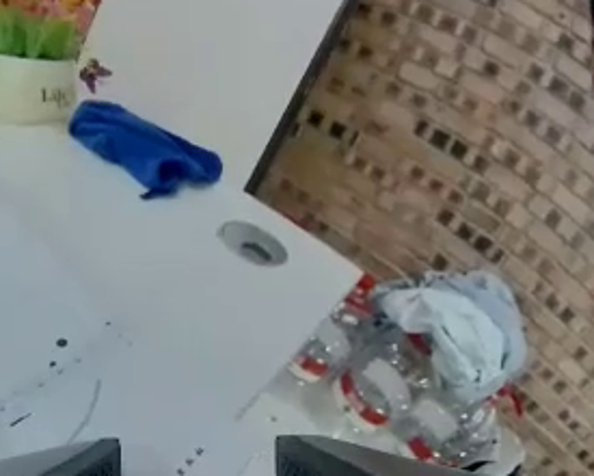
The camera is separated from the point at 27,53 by 27.3 cm.
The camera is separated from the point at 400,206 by 105.7 cm.
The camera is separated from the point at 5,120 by 27.7 cm.
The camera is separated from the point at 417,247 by 106.6 cm.
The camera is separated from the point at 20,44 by 26.4 cm.
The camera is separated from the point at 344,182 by 110.4 cm.
